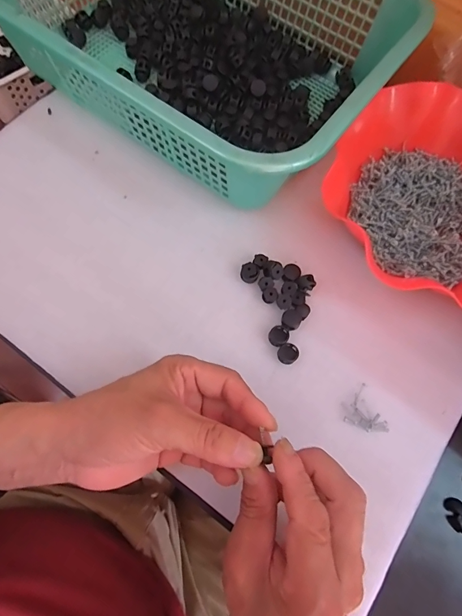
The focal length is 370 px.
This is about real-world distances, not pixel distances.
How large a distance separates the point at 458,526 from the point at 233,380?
0.225 m

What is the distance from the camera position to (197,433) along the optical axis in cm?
20.9

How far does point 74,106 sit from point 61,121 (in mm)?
21

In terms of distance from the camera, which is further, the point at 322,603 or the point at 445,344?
the point at 445,344

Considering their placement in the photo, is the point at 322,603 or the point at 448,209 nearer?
the point at 322,603

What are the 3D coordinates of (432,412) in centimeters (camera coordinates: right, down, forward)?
(17.1, 8.8, 31.3)

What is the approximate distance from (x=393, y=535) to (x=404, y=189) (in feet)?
1.015

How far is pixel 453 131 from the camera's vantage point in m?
0.375

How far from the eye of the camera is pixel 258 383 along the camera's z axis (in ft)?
1.031

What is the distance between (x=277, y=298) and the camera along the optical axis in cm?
33.2

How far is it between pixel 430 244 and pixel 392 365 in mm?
120

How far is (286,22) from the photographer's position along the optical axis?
1.448ft

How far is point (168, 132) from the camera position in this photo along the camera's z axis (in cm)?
31.8

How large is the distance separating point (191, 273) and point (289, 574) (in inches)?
9.43

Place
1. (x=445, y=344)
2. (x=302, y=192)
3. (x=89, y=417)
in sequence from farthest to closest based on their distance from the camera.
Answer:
(x=302, y=192) → (x=445, y=344) → (x=89, y=417)

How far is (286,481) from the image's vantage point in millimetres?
201

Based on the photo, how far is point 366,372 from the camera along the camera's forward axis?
323mm

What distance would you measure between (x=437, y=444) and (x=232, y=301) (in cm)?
20.9

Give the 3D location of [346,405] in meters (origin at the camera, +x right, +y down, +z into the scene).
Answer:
(0.097, 0.082, 0.309)

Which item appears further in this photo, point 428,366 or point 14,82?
point 14,82

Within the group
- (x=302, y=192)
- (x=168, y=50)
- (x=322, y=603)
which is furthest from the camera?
(x=168, y=50)

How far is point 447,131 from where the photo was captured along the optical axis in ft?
1.235

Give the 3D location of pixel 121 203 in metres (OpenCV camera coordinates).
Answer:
(-0.109, -0.104, 0.367)
